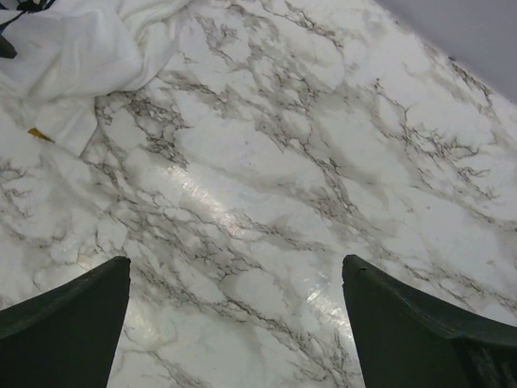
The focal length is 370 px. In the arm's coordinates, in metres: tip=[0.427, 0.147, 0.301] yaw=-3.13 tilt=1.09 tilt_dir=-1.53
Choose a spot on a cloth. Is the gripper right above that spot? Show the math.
Cloth: at (87, 43)
Spot straight below the gripper: (261, 285)
Gap right in the image ≈ -0.197 m
Gap up in the image ≈ 0.278 m
Image right, in the arm's axes = (cos(yaw), sin(yaw)) = (cos(-3.13), sin(-3.13)) = (-1.000, -0.012)
Image up, in the arm's axes = (-sin(yaw), cos(yaw)) = (0.012, -1.000)
Move = gap right × image right + gap up × image up = -0.197 × (-1.000, -0.012) + 0.278 × (0.012, -1.000) = (0.200, -0.276) m
Goal = tip + move = (0.427, 0.147) + (0.200, -0.276) = (0.627, -0.129) m
Length of the move = √(0.200² + (-0.276)²) = 0.341 m
Lined up (within 0.02 m)? 0.341 ≥ 0.02, so no
